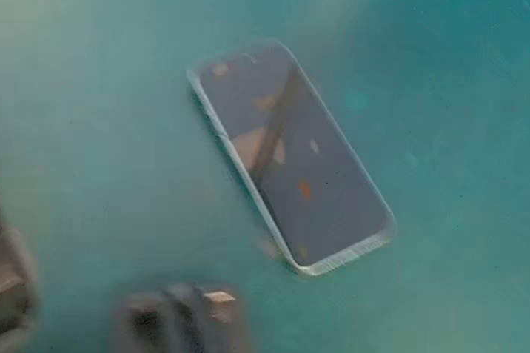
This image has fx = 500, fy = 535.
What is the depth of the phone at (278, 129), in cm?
31.8
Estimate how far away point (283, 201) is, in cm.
28.9
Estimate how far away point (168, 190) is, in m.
0.286
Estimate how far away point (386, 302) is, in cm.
27.4
